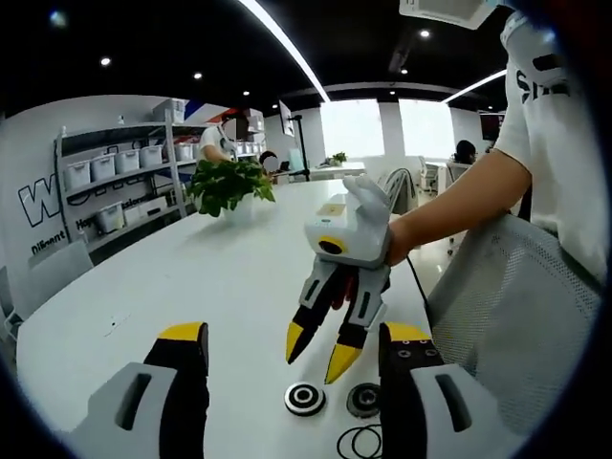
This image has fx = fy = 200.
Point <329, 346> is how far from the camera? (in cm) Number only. 24.5
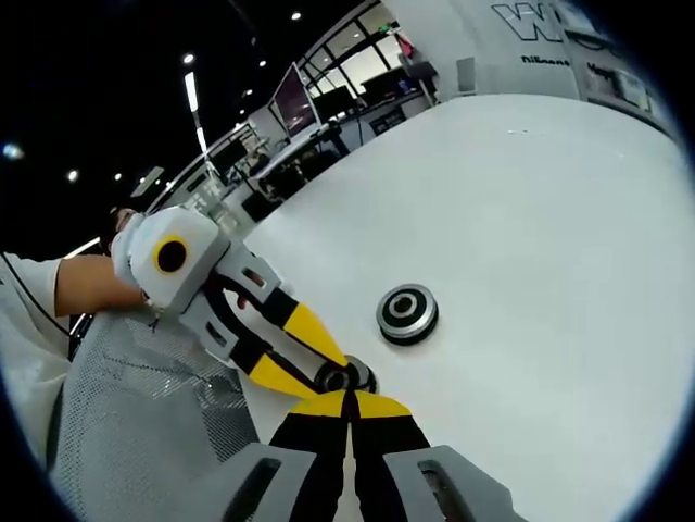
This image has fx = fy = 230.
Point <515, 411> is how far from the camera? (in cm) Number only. 8.5
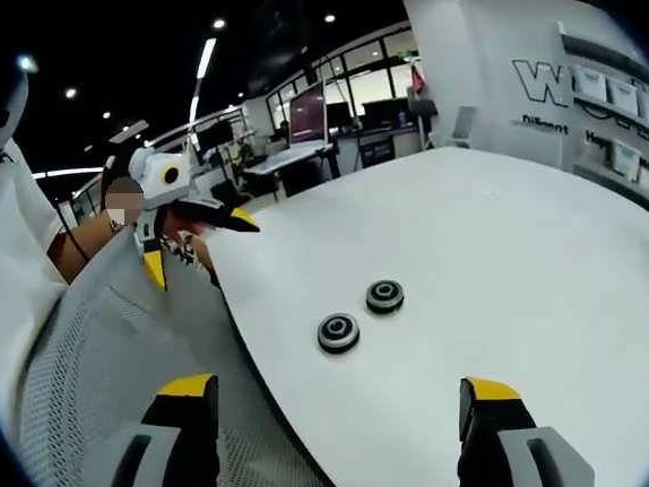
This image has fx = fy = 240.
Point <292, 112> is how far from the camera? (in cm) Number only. 89.5
